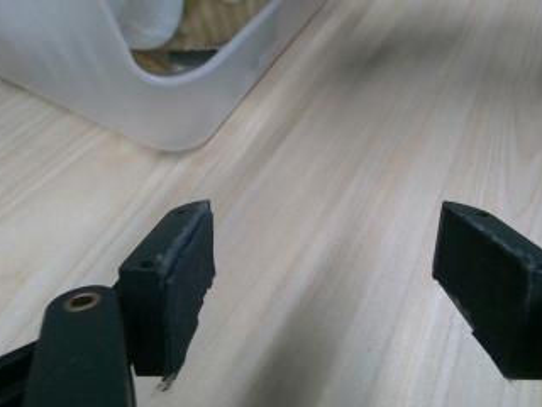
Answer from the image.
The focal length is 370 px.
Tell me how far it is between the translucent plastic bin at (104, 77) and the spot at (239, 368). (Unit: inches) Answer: I get 4.7 inches.
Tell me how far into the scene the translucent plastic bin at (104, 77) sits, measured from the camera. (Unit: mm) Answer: 142 millimetres.
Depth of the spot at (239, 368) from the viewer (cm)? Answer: Its depth is about 13.2 centimetres.
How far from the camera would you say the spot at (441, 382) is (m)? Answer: It's roughly 0.132 metres from the lens.
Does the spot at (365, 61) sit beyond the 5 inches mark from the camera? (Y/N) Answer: Y
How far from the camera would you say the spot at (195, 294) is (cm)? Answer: Depth: 8.4 centimetres.
